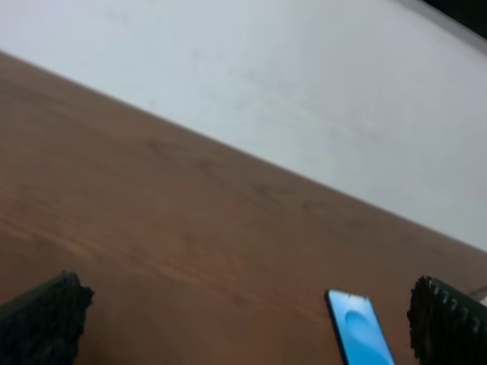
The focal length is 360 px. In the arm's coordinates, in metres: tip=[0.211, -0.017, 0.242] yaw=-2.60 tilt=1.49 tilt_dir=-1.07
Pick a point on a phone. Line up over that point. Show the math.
Phone: pixel (356, 327)
Spot straight below the gripper: below the image
Error right in the image ≈ 0.267 m
Error up in the image ≈ 0.220 m
Image right, in the arm's axes = (cos(yaw), sin(yaw)) = (cos(-2.60), sin(-2.60)) = (-0.857, -0.516)
Image up, in the arm's axes = (-sin(yaw), cos(yaw)) = (0.516, -0.857)
Move = error right * image right + error up * image up = 0.267 * (-0.857, -0.516) + 0.220 * (0.516, -0.857) = (-0.115, -0.326) m
New position = tip + move = (0.211, -0.017) + (-0.115, -0.326) = (0.096, -0.343) m
Length of the move = sqrt((-0.115)^2 + (-0.326)^2) = 0.346 m
Lined up already (within 0.02 m)? 0.346 >= 0.02, so no
